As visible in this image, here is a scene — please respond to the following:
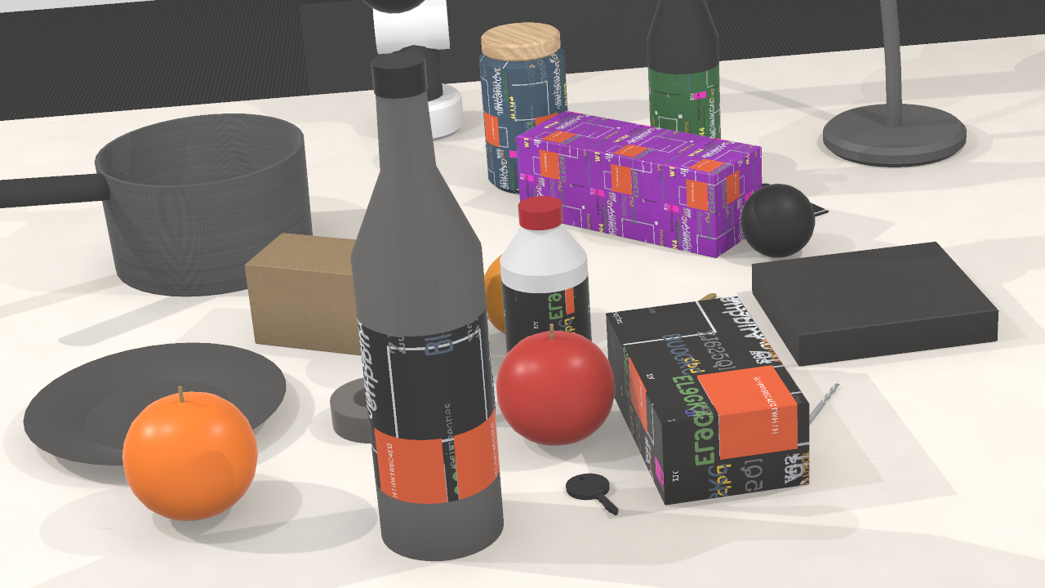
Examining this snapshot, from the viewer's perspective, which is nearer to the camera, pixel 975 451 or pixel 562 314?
pixel 975 451

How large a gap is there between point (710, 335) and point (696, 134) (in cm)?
38.1

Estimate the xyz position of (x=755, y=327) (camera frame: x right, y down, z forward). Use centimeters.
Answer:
(15.5, 2.3, 127.7)

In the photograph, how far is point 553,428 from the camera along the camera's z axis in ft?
4.052

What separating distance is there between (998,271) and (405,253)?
1.929ft

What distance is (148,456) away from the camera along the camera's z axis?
1.172 m

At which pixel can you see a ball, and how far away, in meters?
[777, 220], 1.487 meters

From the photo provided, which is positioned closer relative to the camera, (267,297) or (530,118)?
(267,297)

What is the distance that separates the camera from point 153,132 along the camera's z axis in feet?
5.331

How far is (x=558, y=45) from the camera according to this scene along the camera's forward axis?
1.648 metres

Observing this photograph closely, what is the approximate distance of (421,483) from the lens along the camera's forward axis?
112.8 centimetres

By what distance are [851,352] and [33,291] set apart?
0.664m

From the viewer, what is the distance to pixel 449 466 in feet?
3.688

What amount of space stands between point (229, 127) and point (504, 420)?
1.543 ft

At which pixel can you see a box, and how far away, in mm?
[708, 400], 1188 mm

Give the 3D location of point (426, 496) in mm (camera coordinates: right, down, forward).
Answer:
(-57, 120, 1131)

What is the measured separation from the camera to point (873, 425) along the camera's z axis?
4.152 feet

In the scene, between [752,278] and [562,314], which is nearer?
[562,314]

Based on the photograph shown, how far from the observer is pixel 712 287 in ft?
4.858
